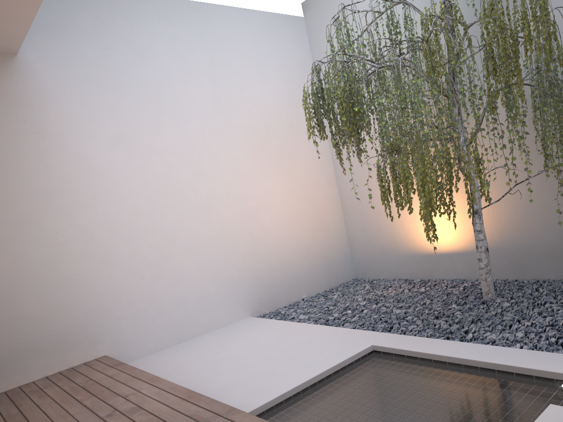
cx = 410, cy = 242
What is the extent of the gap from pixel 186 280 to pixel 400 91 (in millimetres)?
2818

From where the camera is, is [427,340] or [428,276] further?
[428,276]

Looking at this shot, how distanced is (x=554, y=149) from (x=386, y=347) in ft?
6.90

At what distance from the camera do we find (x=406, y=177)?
283 centimetres

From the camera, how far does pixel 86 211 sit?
3823mm

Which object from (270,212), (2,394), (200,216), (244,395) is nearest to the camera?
(244,395)

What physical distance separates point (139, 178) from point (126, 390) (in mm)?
2047

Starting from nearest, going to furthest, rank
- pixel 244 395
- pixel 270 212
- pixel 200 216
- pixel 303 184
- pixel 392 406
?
pixel 392 406 < pixel 244 395 < pixel 200 216 < pixel 270 212 < pixel 303 184

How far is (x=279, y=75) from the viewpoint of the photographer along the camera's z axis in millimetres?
5208

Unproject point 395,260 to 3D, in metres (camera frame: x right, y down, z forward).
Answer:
(-0.18, 0.21, 5.36)

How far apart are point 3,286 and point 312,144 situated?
3142 millimetres

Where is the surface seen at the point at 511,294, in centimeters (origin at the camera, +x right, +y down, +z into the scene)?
(86, 45, 394)

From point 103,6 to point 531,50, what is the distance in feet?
12.2

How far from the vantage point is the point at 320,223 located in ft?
18.2

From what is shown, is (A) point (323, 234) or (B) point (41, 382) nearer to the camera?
(B) point (41, 382)

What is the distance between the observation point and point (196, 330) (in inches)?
175

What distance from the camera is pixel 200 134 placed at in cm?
453

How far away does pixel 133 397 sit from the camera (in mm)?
2756

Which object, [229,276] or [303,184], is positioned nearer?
[229,276]

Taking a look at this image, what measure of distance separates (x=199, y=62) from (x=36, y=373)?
3.05 m

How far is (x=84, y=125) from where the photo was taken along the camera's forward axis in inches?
151

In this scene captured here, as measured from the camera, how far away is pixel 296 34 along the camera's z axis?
5.40 meters

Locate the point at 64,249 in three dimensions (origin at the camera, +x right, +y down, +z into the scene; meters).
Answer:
(-2.78, 0.06, 3.70)
